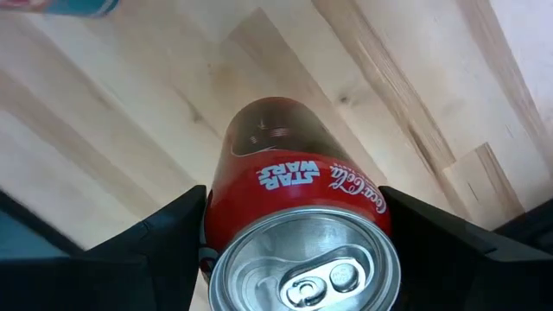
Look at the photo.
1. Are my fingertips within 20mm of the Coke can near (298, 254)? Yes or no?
No
